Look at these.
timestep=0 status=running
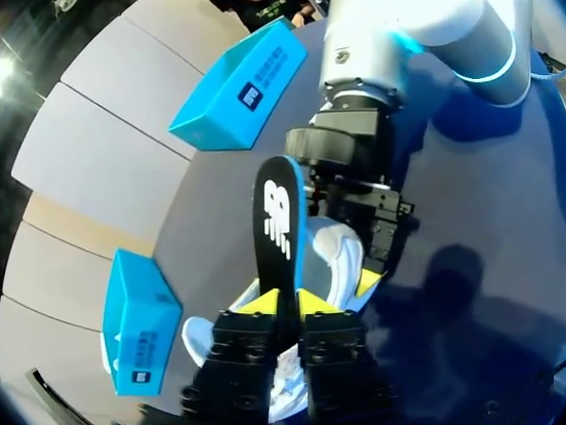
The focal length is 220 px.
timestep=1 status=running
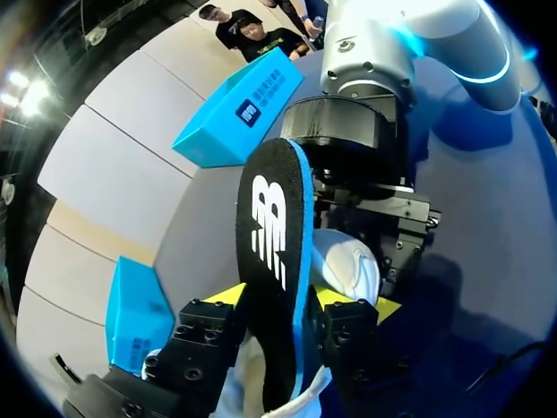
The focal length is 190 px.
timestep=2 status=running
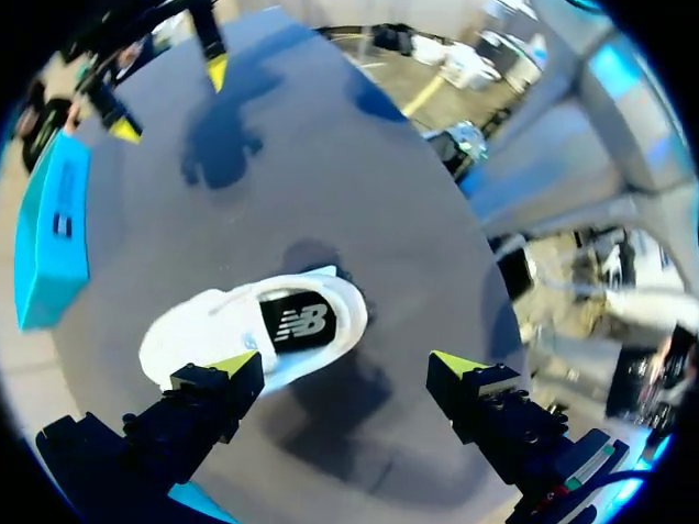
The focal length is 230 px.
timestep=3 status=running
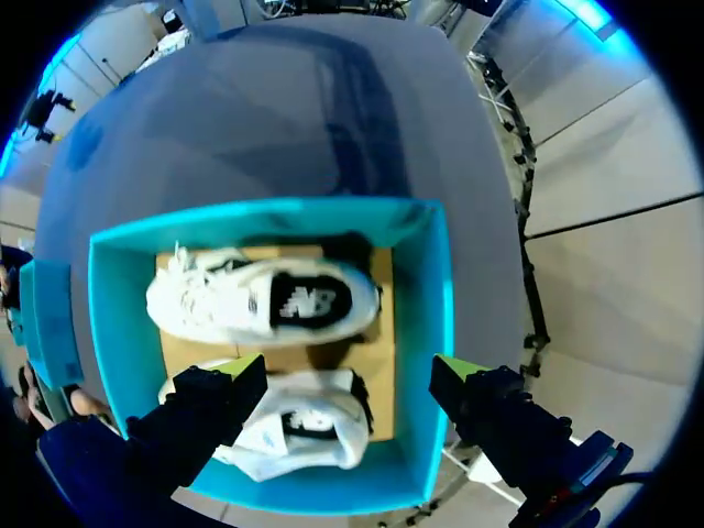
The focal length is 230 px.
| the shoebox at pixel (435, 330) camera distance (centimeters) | 17.3 |
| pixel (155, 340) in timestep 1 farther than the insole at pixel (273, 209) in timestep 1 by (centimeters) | 20.1 |
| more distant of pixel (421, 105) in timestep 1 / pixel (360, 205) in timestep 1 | pixel (421, 105) in timestep 1 |
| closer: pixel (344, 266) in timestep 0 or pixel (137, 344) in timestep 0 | pixel (344, 266) in timestep 0 |
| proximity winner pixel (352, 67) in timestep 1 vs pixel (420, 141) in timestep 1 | pixel (352, 67) in timestep 1 |
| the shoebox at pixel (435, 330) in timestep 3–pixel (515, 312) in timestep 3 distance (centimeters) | 25.1 |
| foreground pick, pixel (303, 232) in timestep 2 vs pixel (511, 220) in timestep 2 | pixel (303, 232) in timestep 2 |
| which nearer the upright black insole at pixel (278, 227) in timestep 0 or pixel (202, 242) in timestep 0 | upright black insole at pixel (278, 227) in timestep 0 |
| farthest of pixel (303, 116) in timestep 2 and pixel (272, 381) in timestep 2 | pixel (303, 116) in timestep 2 |
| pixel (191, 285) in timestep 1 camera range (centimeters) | 35.4 |
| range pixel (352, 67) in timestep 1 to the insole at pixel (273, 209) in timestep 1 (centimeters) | 12.8 |
